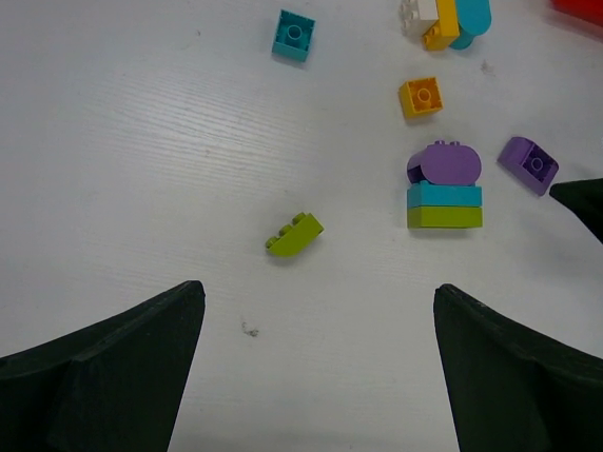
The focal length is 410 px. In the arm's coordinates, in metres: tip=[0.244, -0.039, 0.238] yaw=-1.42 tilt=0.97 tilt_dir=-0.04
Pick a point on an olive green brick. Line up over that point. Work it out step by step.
Olive green brick: at (294, 235)
Where the gripper would land: (258, 278)
Error right in the picture ≈ 0.026 m
Error up in the picture ≈ 0.036 m
Picture right, in the arm's axes = (cos(yaw), sin(yaw)) = (cos(-1.42), sin(-1.42)) = (0.150, -0.989)
Picture up, in the arm's axes = (-sin(yaw), cos(yaw)) = (0.989, 0.150)
Move = error right × picture right + error up × picture up = 0.026 × (0.150, -0.989) + 0.036 × (0.989, 0.150) = (0.040, -0.020) m
Goal = tip + move = (0.244, -0.039) + (0.040, -0.020) = (0.284, -0.059) m
Length of the move = √(0.040² + (-0.020)²) = 0.045 m
Lined up before moving (within 0.02 m)? 0.045 ≥ 0.02, so no
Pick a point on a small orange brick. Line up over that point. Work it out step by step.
Small orange brick: at (420, 97)
Where the gripper would land: (258, 278)
Error right in the picture ≈ 0.150 m
Error up in the picture ≈ 0.175 m
Picture right, in the arm's axes = (cos(yaw), sin(yaw)) = (cos(-1.42), sin(-1.42)) = (0.150, -0.989)
Picture up, in the arm's axes = (-sin(yaw), cos(yaw)) = (0.989, 0.150)
Move = error right × picture right + error up × picture up = 0.150 × (0.150, -0.989) + 0.175 × (0.989, 0.150) = (0.196, -0.122) m
Goal = tip + move = (0.244, -0.039) + (0.196, -0.122) = (0.440, -0.161) m
Length of the move = √(0.196² + (-0.122)²) = 0.231 m
Lined up before moving (within 0.02 m)? 0.231 ≥ 0.02, so no
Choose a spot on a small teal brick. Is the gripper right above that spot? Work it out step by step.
Small teal brick: at (294, 35)
Where the gripper would land: (258, 278)
Error right in the picture ≈ 0.026 m
Error up in the picture ≈ 0.218 m
Picture right, in the arm's axes = (cos(yaw), sin(yaw)) = (cos(-1.42), sin(-1.42)) = (0.150, -0.989)
Picture up, in the arm's axes = (-sin(yaw), cos(yaw)) = (0.989, 0.150)
Move = error right × picture right + error up × picture up = 0.026 × (0.150, -0.989) + 0.218 × (0.989, 0.150) = (0.220, 0.007) m
Goal = tip + move = (0.244, -0.039) + (0.220, 0.007) = (0.464, -0.032) m
Length of the move = √(0.220² + 0.007²) = 0.220 m
Lined up (within 0.02 m)? 0.220 ≥ 0.02, so no
